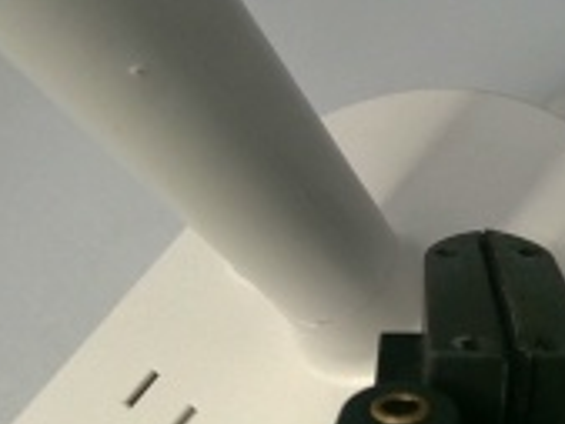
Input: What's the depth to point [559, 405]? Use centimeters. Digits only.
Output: 6.9
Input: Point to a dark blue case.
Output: not visible
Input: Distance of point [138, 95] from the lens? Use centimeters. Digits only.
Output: 7.6
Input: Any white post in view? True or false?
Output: true
